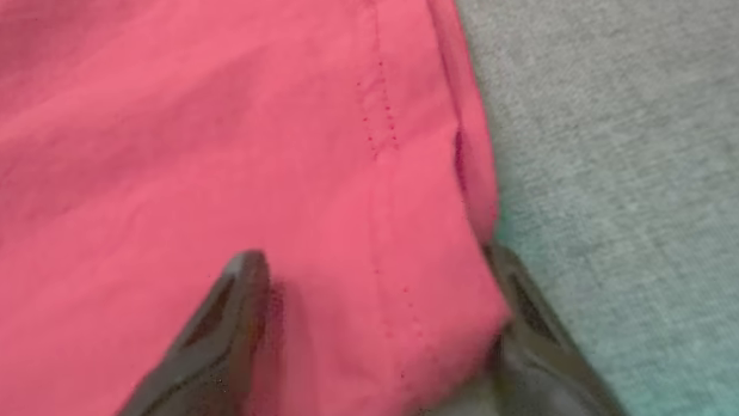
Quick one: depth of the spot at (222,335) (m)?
Its depth is about 0.087 m.
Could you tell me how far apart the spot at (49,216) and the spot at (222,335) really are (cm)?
Somewhere around 6.8 cm.
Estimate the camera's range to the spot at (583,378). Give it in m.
0.076 m from the camera.
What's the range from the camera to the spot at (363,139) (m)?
That's 0.116 m.
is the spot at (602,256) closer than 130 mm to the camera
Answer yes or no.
yes
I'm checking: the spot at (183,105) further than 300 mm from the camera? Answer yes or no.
no
